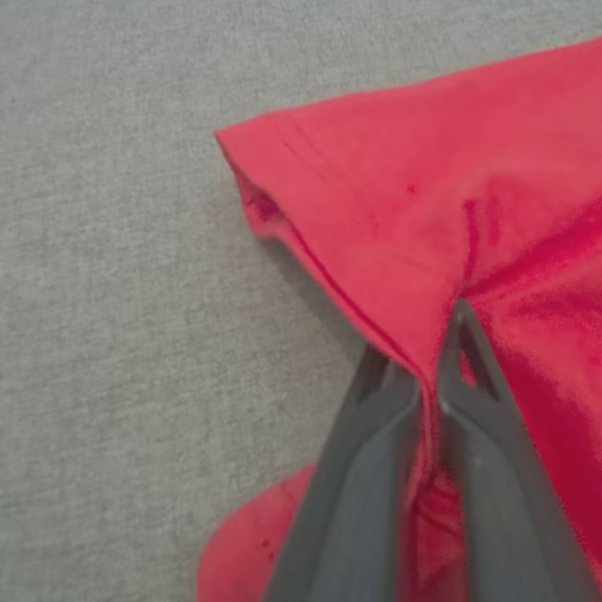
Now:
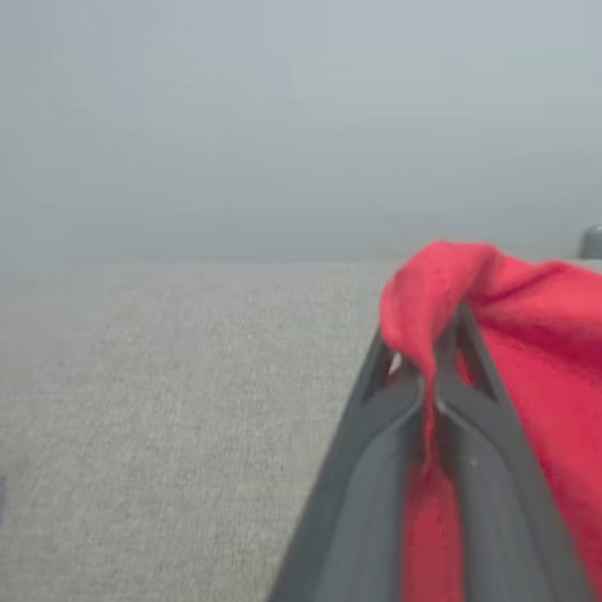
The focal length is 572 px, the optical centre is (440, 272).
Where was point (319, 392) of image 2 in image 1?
[69, 18]
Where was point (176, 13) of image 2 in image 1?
out of view
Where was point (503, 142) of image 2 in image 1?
out of view
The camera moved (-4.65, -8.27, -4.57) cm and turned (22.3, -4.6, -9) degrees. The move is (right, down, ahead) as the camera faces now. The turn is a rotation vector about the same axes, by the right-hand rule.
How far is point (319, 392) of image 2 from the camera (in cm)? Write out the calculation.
In image 1: (69, 18)
Lens distortion: too large to triangulate
Depth: about 27.6 cm
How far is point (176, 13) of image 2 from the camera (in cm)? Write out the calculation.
In image 1: out of view, so can't triangulate
Depth: about 51.6 cm
